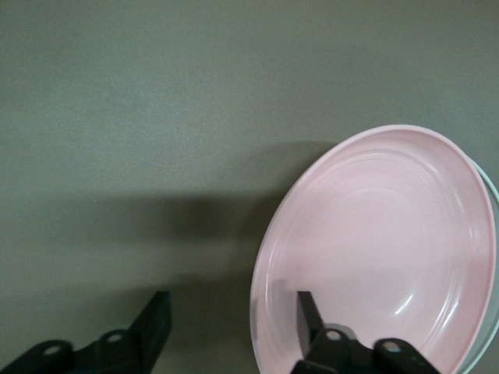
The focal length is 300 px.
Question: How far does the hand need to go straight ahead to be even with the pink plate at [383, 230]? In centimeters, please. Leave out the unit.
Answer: 5.6

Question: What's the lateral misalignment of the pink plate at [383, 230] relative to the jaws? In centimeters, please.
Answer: 10.5 to the right

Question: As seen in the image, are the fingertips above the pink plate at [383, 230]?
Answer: no

